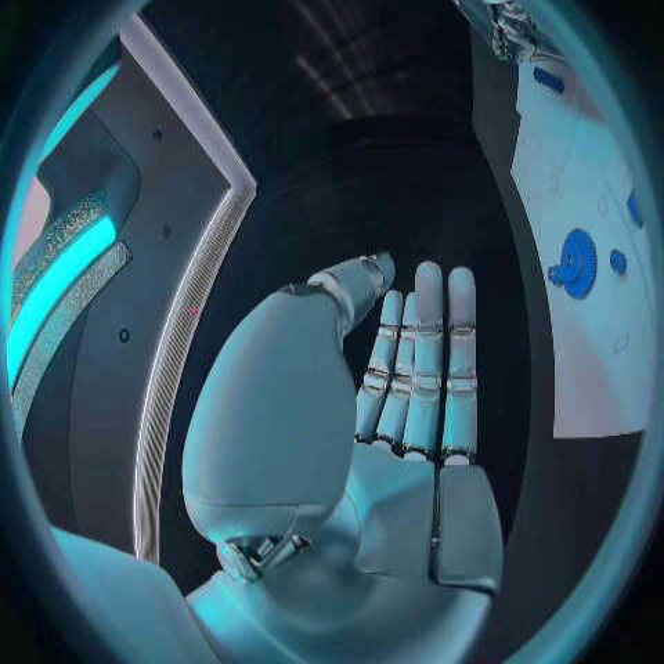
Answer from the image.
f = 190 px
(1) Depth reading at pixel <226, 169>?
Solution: As far as I can tell, pixel <226, 169> is 4.7 feet from the camera.
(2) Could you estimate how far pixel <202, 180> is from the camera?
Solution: The camera is separated from pixel <202, 180> by 4.1 feet.
